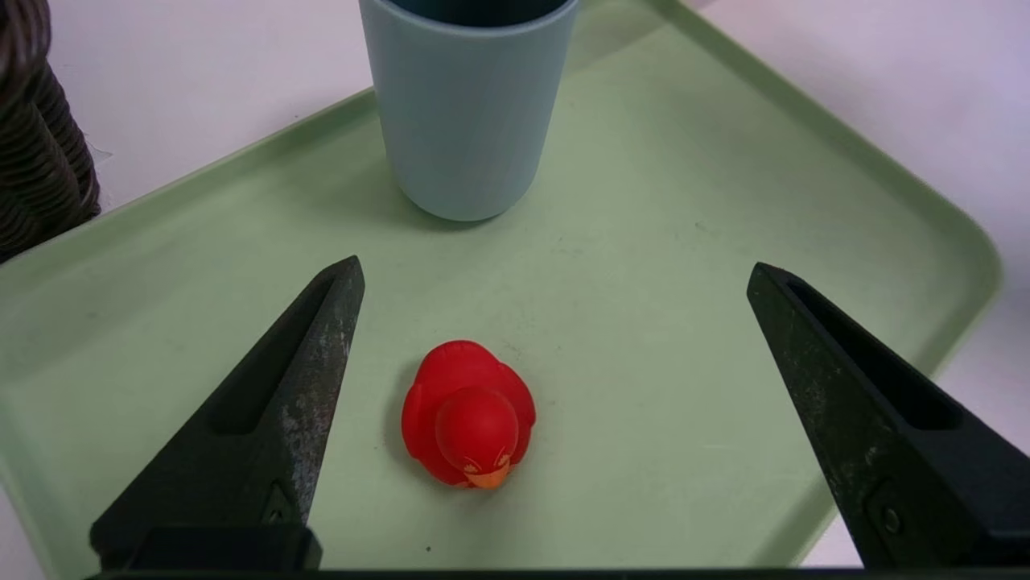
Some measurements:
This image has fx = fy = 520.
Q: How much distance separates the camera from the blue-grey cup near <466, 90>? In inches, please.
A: ~6.3 in
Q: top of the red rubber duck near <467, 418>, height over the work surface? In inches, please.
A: ~1.7 in
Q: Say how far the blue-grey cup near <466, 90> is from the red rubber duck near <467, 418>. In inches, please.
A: ~3.9 in
